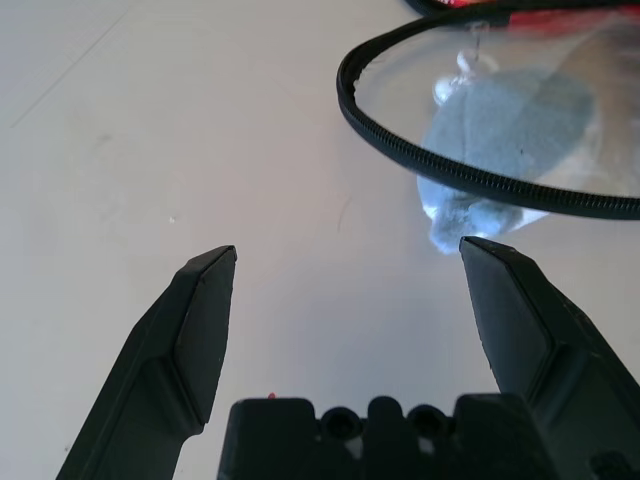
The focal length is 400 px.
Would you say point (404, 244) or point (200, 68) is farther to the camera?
point (200, 68)

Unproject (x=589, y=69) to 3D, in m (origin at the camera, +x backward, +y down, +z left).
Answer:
(-0.217, -0.096, -0.148)

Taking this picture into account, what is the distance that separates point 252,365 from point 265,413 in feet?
0.539

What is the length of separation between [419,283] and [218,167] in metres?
0.155

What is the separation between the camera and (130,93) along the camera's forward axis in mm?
321

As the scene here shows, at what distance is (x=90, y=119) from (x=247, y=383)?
0.256m

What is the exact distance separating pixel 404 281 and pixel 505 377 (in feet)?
0.402

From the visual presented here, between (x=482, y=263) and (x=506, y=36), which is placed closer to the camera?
(x=482, y=263)

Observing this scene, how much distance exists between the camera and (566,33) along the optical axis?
9.14 inches

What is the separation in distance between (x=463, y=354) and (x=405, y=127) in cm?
13.9

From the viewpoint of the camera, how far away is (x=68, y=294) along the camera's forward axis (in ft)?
0.878

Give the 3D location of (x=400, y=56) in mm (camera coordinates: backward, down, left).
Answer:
(-265, -125, -54)

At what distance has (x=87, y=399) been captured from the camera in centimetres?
23.7

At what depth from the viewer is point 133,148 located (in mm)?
299

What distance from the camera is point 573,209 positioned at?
131 mm

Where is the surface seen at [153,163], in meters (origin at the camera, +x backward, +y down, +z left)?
(-0.288, -0.058, 0.122)

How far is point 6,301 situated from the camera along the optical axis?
0.279 metres

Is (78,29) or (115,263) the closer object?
(115,263)

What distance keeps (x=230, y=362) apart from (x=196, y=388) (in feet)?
0.479

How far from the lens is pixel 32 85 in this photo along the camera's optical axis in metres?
0.360

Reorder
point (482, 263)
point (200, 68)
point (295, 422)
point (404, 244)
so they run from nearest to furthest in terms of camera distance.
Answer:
point (295, 422) → point (482, 263) → point (404, 244) → point (200, 68)

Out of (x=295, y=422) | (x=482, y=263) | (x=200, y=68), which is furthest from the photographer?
(x=200, y=68)

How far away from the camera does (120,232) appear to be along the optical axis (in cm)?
27.4
